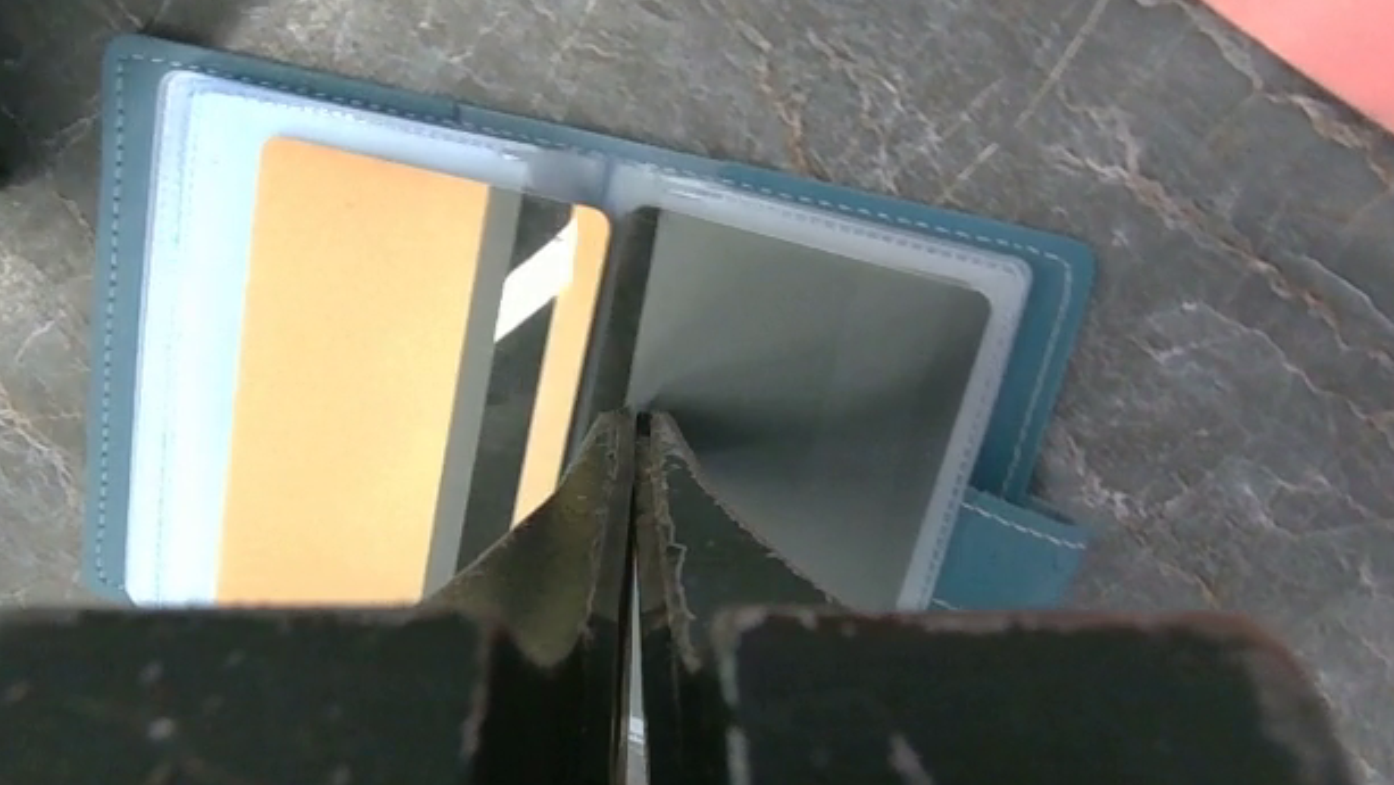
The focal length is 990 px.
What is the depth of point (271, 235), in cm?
15.0
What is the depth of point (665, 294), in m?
0.154
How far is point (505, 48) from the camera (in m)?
0.154
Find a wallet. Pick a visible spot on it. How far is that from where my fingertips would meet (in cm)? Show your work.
Where the fingertips would meet: at (635, 433), depth ≈ 15.0 cm
Wallet: at (419, 274), depth ≈ 14.9 cm
Ahead = object depth - fingertip depth = 14.9 - 15.0 = -0.1 cm
Right of the fingertips ≈ -3.3 cm
Down from the fingertips ≈ -2.4 cm
Straight-line distance = sqrt(ahead^2 + right^2 + down^2) = sqrt((-0.1)^2 + (-3.3)^2 + (-2.4)^2) = 4.1 cm
